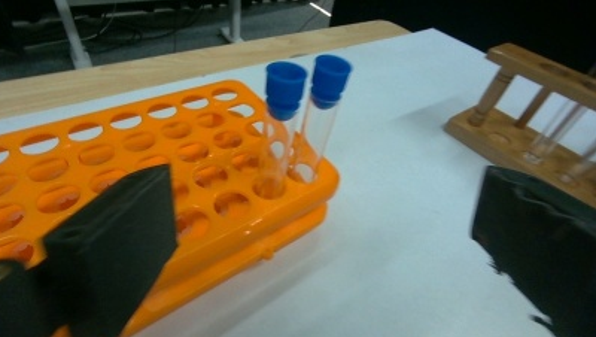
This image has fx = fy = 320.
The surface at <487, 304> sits 0.19 metres from the camera.
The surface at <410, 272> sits 0.20 metres from the camera.
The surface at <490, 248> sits 0.08 metres from the camera.
